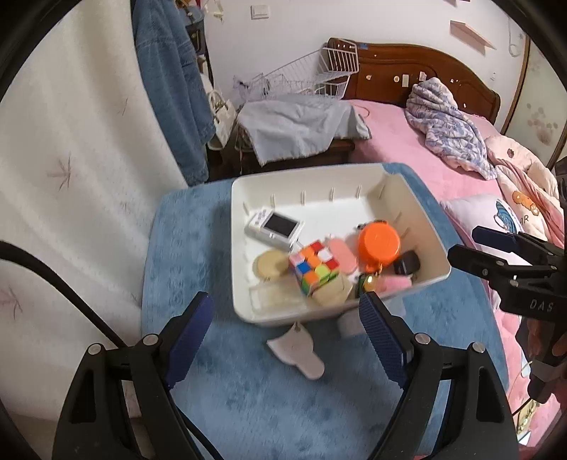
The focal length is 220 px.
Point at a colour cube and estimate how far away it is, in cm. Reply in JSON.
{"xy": [314, 265], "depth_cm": 29.6}
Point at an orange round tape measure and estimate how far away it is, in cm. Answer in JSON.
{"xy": [379, 238], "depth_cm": 33.0}
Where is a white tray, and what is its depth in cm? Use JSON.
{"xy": [333, 198], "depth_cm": 42.8}
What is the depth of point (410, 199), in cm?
33.6
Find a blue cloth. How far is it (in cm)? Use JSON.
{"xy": [254, 406], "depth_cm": 22.9}
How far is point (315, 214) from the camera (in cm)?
41.4
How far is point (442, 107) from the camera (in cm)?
75.4
